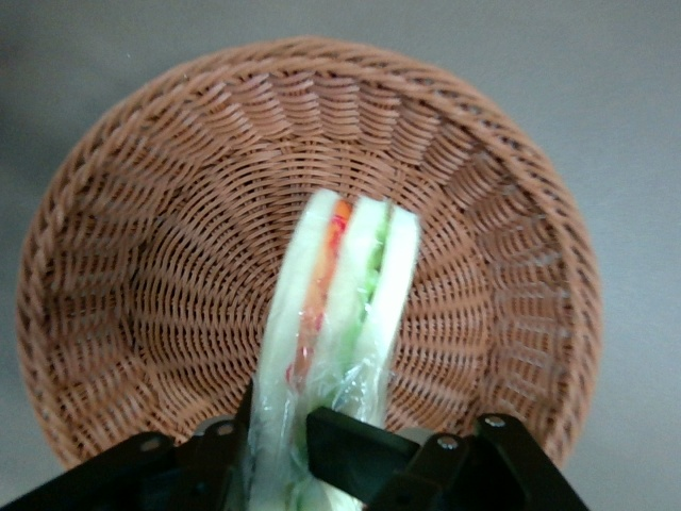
Depth of the sandwich @ (346, 289) from the viewer, in centimetres? A rough figure will do. Digits only.

15

So how far away from us is point (277, 381) in this picture, in centimetres? A rough figure will do. Digits only.

14

What's the length of the vector from the sandwich @ (346, 289) to point (108, 467), in centimetres? A rough figure will do. Digits only.

9

Is point (84, 70) nearer to the camera than point (108, 467), or the other way round?

point (108, 467)

